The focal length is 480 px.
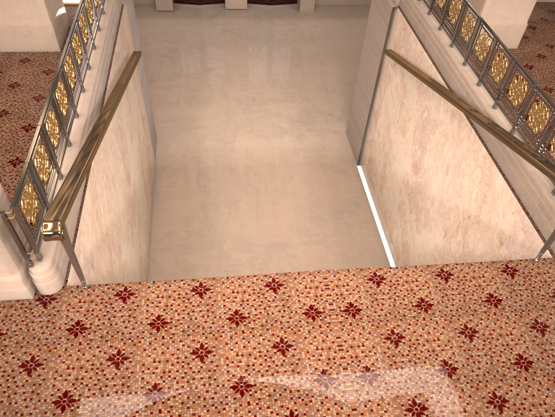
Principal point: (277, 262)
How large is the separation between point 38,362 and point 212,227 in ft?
16.8

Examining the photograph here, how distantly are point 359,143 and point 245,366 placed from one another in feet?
22.4

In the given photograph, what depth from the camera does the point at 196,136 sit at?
9.75 m

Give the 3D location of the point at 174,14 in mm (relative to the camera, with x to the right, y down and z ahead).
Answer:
(-2835, -6860, 13178)

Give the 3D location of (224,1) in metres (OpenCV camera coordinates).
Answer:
(-1.53, -7.48, 13.66)

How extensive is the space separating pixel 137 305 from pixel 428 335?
216cm

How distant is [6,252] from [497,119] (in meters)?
4.64

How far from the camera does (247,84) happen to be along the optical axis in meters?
11.1

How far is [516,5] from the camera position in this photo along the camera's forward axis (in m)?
6.02

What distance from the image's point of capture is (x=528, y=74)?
14.6 feet

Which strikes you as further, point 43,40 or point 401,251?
point 401,251

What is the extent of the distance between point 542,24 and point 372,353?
6355 mm

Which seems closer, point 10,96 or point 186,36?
point 10,96

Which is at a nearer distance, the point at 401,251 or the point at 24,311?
the point at 24,311

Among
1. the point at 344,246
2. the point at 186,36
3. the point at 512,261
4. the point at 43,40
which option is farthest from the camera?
the point at 186,36

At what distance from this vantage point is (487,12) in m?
6.05

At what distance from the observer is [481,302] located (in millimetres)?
3728

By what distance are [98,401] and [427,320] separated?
2.39m

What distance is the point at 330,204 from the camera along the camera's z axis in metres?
8.68

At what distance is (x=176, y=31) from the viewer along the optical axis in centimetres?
1257

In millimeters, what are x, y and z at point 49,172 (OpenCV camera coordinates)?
(-1789, -713, 3749)

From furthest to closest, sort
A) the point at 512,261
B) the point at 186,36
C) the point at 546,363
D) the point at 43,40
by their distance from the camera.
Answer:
the point at 186,36 > the point at 43,40 > the point at 512,261 > the point at 546,363

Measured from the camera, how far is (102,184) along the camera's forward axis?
4.89 m
